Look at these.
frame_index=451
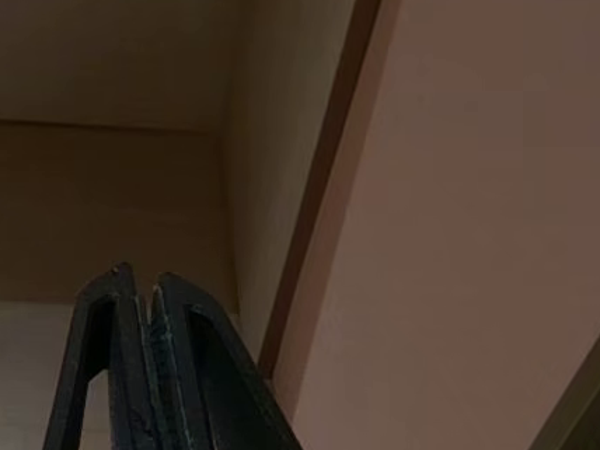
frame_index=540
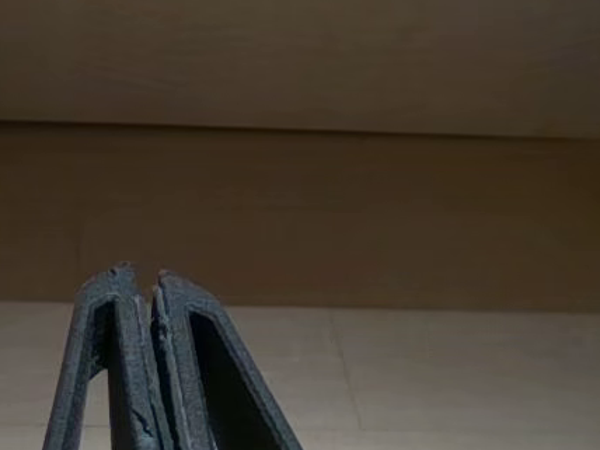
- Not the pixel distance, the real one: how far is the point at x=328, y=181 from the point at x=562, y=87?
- I get 38.2 centimetres.
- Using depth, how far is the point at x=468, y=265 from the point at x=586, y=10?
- Around 41.2 centimetres, point to point.
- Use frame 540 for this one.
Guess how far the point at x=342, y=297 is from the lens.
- Approximately 116.1 centimetres.
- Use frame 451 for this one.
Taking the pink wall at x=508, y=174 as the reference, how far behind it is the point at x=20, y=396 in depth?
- Depth difference is 46.3 centimetres.
